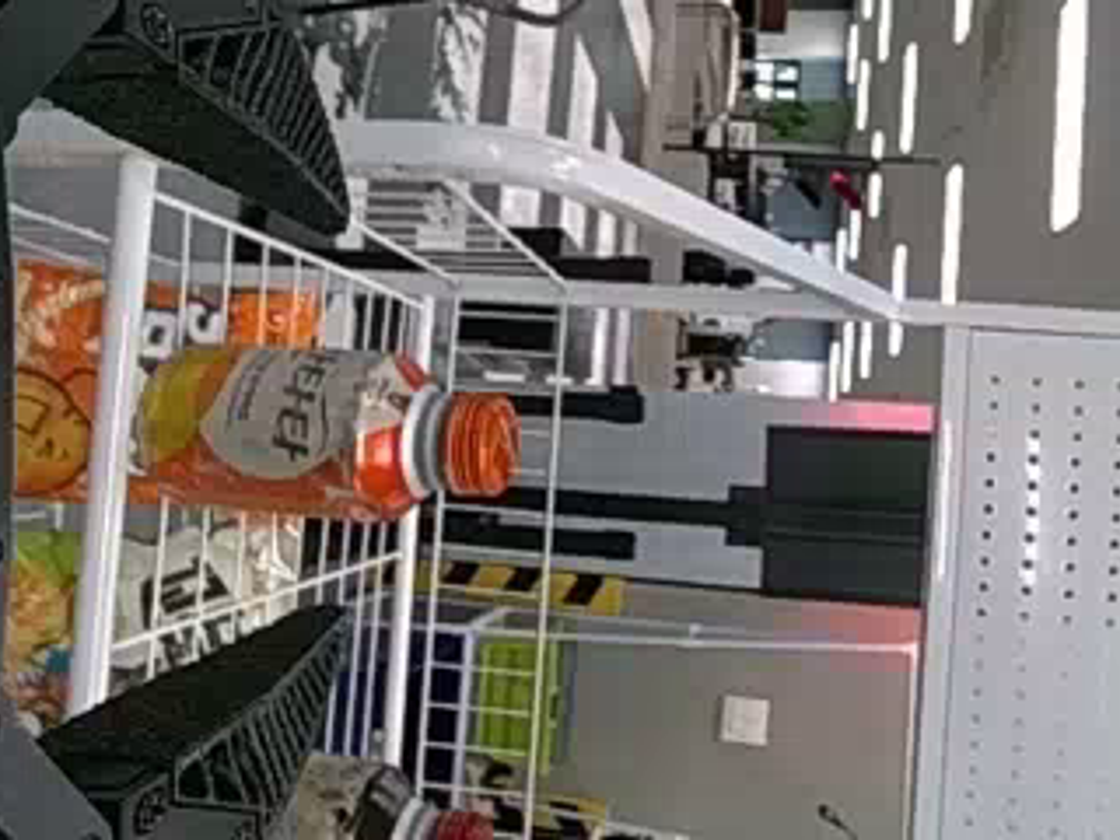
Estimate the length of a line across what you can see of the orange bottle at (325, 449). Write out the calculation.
Real span ≈ 6.0 cm
Endpoints: (322, 516), (330, 352)
Span in the image = √((330 - 322)² + (516 - 352)²) = 164 px
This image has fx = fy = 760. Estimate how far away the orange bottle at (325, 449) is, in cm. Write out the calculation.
Depth = focal length · real span / span in the image = 760 · 6.0 / 164 = 27.8 cm
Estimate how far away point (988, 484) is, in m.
0.469
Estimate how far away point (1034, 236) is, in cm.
440.1
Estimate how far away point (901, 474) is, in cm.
139.7
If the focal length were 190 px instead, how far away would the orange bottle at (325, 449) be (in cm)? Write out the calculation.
Depth = focal length · real span / span in the image = 190 · 6.0 / 164 = 7.0 cm
